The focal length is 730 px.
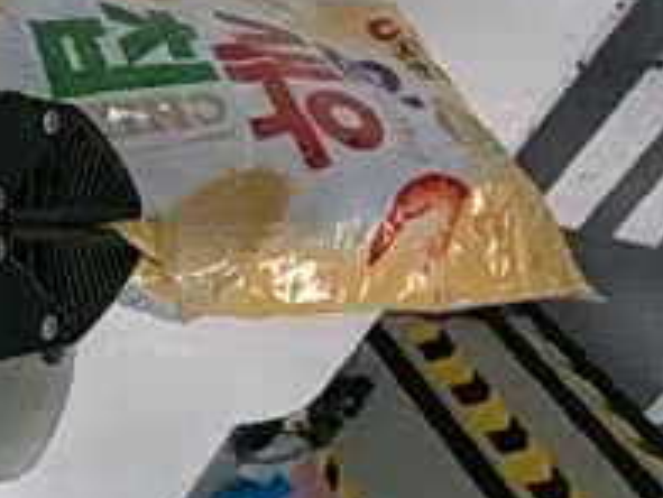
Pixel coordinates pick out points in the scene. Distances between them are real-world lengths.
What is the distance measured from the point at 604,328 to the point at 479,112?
140.95 inches

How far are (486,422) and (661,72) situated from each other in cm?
122.2

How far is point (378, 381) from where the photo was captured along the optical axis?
8.359ft

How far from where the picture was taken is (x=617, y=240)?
3003 millimetres

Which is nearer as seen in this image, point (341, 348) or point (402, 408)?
point (341, 348)

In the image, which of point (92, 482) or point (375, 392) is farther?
point (375, 392)

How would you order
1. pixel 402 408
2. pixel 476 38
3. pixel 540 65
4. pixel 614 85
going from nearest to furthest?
pixel 476 38 → pixel 540 65 → pixel 614 85 → pixel 402 408

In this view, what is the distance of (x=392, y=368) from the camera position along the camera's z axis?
1.592 metres

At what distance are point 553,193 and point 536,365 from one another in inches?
23.04

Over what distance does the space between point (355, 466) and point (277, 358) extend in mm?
2083

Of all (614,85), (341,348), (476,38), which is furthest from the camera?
(614,85)

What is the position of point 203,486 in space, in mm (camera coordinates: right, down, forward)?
(-416, 780, 2457)

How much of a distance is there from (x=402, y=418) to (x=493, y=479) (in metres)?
1.066

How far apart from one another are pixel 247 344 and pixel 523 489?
72.18 inches

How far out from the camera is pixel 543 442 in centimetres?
222.4

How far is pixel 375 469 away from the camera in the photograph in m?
2.510

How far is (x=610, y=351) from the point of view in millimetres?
4203

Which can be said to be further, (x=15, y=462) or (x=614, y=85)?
(x=614, y=85)

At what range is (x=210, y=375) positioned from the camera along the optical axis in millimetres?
556

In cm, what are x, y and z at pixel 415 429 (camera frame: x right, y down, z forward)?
(28.3, 59.7, 243.9)

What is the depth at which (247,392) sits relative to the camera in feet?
1.976

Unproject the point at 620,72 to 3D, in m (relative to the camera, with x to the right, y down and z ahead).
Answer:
(0.850, -0.519, 2.080)

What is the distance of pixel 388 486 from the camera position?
246.8 centimetres
